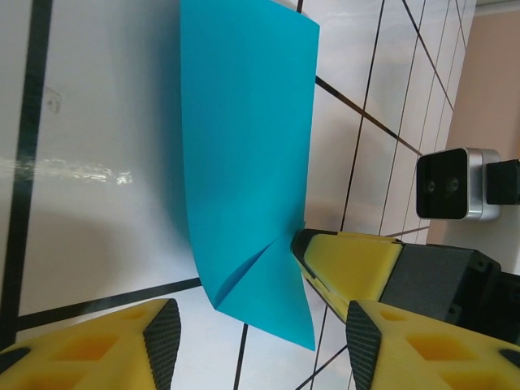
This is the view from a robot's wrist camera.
[request] how far is the paper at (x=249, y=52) in front of gripper along the direction its pointing
Report lengths in mm.
[reply] 65
[request] Estimate how far the paper sits to the left or right of the gripper tips. Report lengths in mm. Positive means left.
[reply] +5
